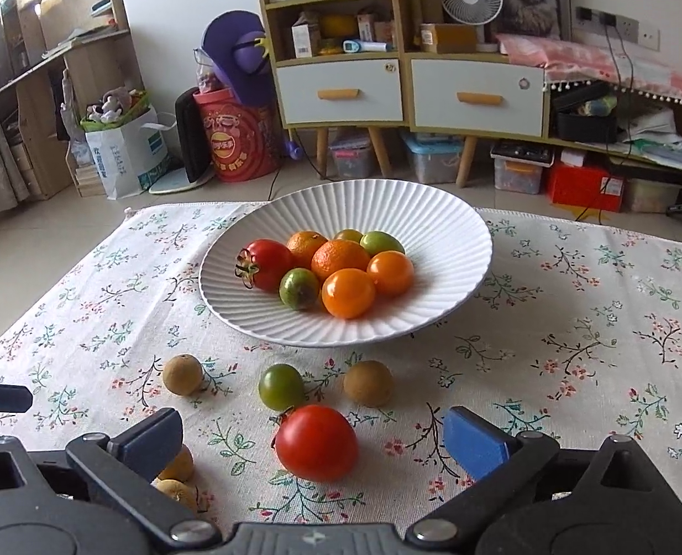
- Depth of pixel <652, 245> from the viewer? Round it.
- around 13 in
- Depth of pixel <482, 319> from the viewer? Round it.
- around 11 in
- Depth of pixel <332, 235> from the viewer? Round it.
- around 14 in
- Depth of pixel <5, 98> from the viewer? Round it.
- around 57 in
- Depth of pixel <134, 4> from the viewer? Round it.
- around 50 in
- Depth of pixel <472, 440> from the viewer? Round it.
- around 4 in
